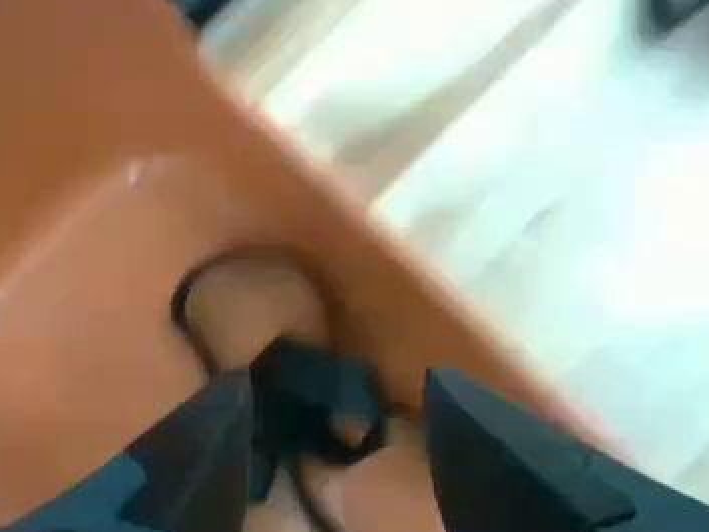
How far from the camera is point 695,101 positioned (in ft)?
0.772

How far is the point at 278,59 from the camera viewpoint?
9.65 inches

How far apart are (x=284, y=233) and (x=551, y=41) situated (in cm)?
11.7

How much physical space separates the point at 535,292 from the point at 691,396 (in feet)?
0.193

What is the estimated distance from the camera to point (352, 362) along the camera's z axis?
208mm

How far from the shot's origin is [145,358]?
0.228 m

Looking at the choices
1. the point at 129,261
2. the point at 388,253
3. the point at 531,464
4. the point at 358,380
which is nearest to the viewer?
the point at 531,464

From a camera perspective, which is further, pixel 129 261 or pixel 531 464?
pixel 129 261

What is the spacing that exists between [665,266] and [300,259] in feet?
0.400

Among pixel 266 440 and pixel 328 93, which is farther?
pixel 328 93

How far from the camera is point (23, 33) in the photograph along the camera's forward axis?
15.9 centimetres

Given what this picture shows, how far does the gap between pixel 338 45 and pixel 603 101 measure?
96 millimetres

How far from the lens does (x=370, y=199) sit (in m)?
0.235

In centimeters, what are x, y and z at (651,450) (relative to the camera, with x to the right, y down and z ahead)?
(9.5, 6.0, 21.8)

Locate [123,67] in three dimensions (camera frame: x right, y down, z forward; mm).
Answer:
(-65, -56, 178)

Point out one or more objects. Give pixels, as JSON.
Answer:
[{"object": "black band", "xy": [312, 402]}]

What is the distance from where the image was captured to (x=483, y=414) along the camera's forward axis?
0.087 meters

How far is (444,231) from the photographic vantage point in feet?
0.762
